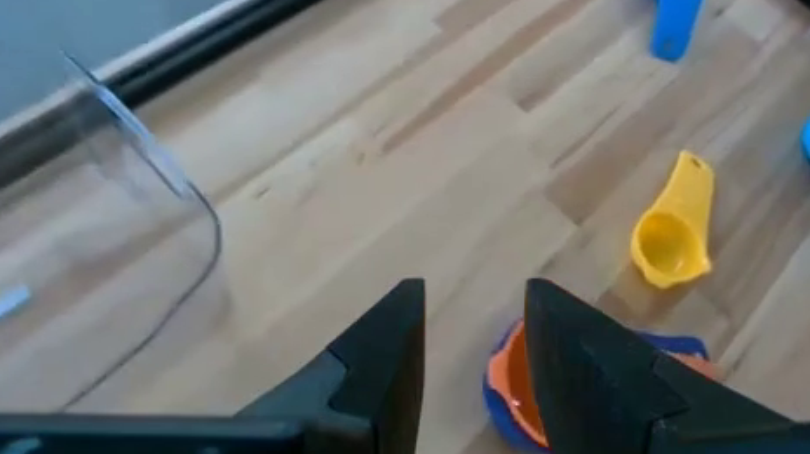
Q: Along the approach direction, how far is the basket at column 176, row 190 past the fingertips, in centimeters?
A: 26.2
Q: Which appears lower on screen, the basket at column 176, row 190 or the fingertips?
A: the fingertips
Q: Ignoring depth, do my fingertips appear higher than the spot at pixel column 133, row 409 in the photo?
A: yes
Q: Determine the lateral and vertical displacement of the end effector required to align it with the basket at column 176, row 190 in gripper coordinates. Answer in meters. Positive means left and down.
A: [0.181, 0.062]
